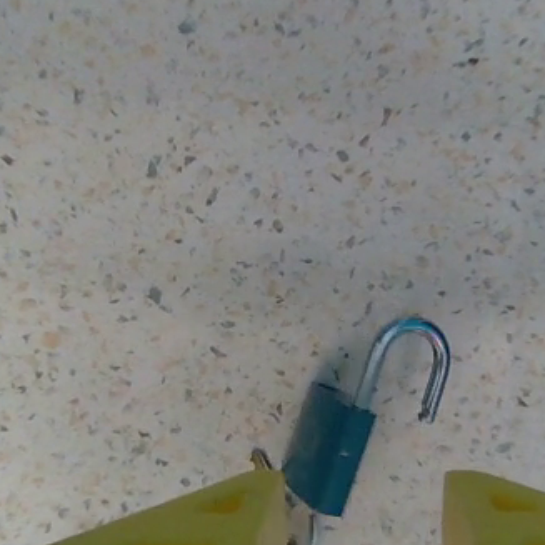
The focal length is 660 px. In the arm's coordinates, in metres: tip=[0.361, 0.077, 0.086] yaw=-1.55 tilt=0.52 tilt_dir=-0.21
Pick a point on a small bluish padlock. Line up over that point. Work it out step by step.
Small bluish padlock: pixel (335, 424)
Going straight down, the gripper lands at: (326, 418)
Gap right in the picture: about 0.002 m
Gap up in the picture: about -0.002 m
Picture right, in the arm's axes = (cos(yaw), sin(yaw)) = (cos(-1.55), sin(-1.55)) = (0.021, -1.000)
Picture up, in the arm's axes = (-sin(yaw), cos(yaw)) = (1.000, 0.021)
Move = gap right * picture right + gap up * picture up = 0.002 * (0.021, -1.000) + (-0.002) * (1.000, 0.021) = (-0.002, -0.002) m
Target = tip + move = (0.361, 0.077) + (-0.002, -0.002) = (0.359, 0.075) m
Distance to move = sqrt((-0.002)^2 + (-0.002)^2) = 0.003 m
Lined up before moving (within 0.02 m)? 0.003 < 0.02, so yes
